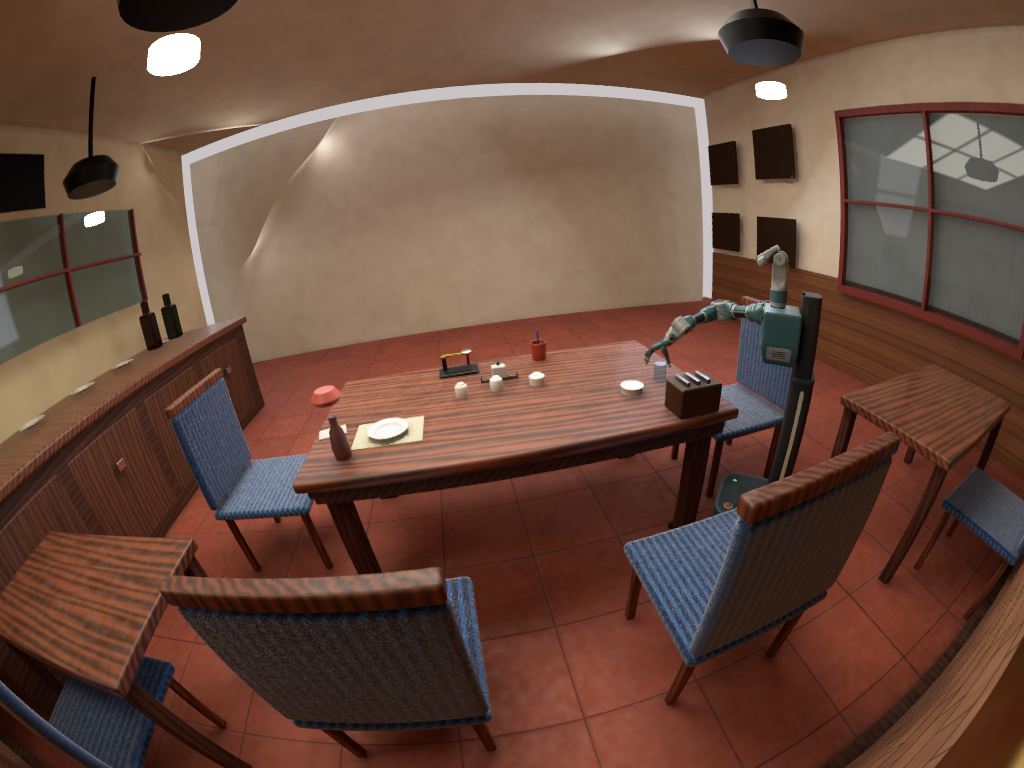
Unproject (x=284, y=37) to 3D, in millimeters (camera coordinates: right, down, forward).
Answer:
(-1897, -2890, 2093)

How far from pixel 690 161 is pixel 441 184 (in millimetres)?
4252

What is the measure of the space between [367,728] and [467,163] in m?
6.221

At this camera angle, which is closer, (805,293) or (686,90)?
(805,293)

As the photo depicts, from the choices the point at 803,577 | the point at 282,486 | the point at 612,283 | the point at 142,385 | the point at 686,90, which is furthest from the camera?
the point at 612,283

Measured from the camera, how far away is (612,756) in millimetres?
916

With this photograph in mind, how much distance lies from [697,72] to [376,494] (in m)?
5.738

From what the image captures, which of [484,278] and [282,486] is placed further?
[484,278]

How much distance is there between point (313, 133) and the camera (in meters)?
4.728

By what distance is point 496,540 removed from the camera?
6.639 ft

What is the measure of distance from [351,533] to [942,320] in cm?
453.4

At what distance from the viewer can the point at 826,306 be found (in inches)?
139.21

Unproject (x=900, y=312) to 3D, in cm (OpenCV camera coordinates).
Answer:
(370.2, -68.1, 253.4)

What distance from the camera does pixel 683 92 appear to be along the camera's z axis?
4.574 meters

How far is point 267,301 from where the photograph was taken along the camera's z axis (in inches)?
218.07

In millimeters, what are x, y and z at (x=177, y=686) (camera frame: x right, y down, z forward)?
(-1195, 1081, 786)

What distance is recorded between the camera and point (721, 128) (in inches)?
176.24

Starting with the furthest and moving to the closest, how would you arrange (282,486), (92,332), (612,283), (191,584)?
(612,283) > (92,332) > (282,486) > (191,584)

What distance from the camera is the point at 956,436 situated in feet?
3.277

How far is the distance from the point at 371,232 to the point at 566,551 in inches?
208.75

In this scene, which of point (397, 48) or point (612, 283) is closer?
point (397, 48)

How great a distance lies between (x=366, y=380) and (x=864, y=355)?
462.4cm

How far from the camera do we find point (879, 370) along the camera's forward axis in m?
2.904
